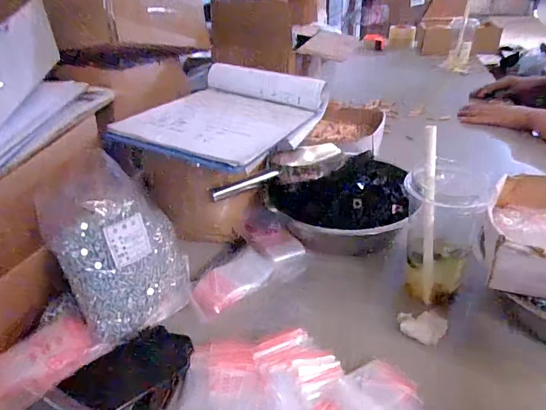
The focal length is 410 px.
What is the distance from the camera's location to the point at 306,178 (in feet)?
2.035

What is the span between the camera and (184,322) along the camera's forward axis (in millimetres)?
487

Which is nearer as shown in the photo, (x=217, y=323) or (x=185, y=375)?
(x=185, y=375)

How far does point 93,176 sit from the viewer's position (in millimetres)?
507

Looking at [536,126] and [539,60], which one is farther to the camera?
[539,60]

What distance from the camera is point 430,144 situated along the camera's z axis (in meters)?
0.456

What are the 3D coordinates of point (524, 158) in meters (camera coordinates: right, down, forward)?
(0.548, -0.100, 0.891)

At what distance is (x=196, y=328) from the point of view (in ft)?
1.563

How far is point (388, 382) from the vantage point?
0.413 meters

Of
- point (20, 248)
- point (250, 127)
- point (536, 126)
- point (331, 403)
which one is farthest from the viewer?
point (536, 126)

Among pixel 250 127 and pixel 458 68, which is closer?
pixel 250 127

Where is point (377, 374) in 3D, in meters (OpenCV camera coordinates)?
(0.108, 0.174, 0.422)

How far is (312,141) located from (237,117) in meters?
0.235

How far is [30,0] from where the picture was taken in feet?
1.713

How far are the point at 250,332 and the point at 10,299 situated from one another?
0.868ft

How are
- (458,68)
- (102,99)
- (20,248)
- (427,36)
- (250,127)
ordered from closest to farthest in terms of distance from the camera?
1. (20,248)
2. (102,99)
3. (250,127)
4. (458,68)
5. (427,36)

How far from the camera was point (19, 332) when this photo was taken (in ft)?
1.487

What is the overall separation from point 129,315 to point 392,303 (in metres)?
0.317

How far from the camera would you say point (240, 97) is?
0.723 metres

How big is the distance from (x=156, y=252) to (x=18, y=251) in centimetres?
14.4

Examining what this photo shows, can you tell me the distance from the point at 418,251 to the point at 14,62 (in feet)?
1.739

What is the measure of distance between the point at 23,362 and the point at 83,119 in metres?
0.286

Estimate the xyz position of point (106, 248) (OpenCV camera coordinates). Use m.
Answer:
(-0.178, 0.046, 0.439)
